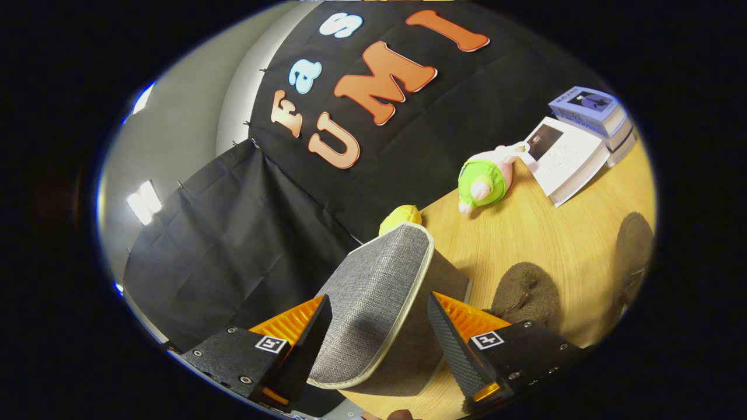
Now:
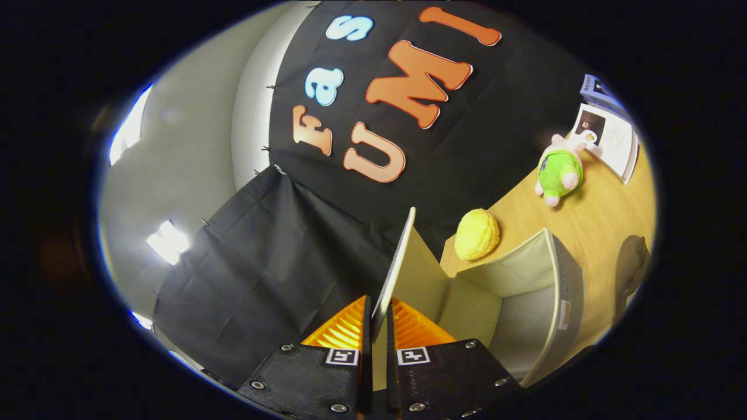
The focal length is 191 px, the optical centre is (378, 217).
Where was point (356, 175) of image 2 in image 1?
[318, 158]
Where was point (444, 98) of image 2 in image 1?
[402, 99]
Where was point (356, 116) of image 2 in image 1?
[324, 106]
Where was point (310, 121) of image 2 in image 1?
[287, 105]
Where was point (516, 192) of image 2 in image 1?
[451, 195]
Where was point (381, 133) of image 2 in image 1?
[342, 124]
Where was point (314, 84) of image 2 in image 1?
[296, 73]
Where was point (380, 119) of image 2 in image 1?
[344, 111]
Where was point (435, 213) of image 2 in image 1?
[383, 203]
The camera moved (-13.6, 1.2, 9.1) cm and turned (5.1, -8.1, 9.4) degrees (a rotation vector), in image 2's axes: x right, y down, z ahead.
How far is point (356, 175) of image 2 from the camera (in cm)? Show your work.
In image 1: (318, 158)
Lens distortion: too large to triangulate
Estimated depth ≈ 97.9 cm
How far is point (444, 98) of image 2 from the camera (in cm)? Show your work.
In image 1: (402, 99)
Lens distortion: too large to triangulate
Estimated depth ≈ 51.5 cm
